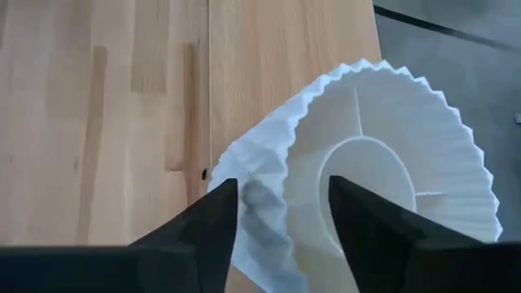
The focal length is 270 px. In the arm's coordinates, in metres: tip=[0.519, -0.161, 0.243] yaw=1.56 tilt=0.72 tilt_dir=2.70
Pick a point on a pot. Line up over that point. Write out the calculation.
Pot: at (262, 207)
Going straight down, the gripper lands at: (200, 212)
Offset right in the image ≈ -0.013 m (measured parallel to the ground, though from here the point appears right of the landing spot)
Offset up in the image ≈ -0.007 m
Image right, in the arm's axes = (cos(yaw), sin(yaw)) = (cos(1.56), sin(1.56)) = (0.011, 1.000)
Image up, in the arm's axes = (-sin(yaw), cos(yaw)) = (-1.000, 0.011)
Move = offset right × image right + offset up × image up = -0.013 × (0.011, 1.000) + (-0.007) × (-1.000, 0.011) = (0.007, -0.013) m
Target = tip + move = (0.519, -0.161) + (0.007, -0.013) = (0.526, -0.174) m
Distance to move = √(0.007² + (-0.013)²) = 0.015 m
Lined up already (within 0.02 m)? 0.015 < 0.02, so yes
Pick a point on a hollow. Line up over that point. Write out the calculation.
Hollow: at (378, 175)
Going straight down, the gripper lands at: (200, 212)
Offset right in the image ≈ 0.083 m
Offset up in the image ≈ 0.017 m
Image right, in the arm's axes = (cos(yaw), sin(yaw)) = (cos(1.56), sin(1.56)) = (0.011, 1.000)
Image up, in the arm's axes = (-sin(yaw), cos(yaw)) = (-1.000, 0.011)
Move = offset right × image right + offset up × image up = 0.083 × (0.011, 1.000) + 0.017 × (-1.000, 0.011) = (-0.016, 0.083) m
Target = tip + move = (0.519, -0.161) + (-0.016, 0.083) = (0.503, -0.078) m
Distance to move = √((-0.016)² + 0.083²) = 0.085 m
Lined up already (within 0.02 m)? 0.085 ≥ 0.02, so no
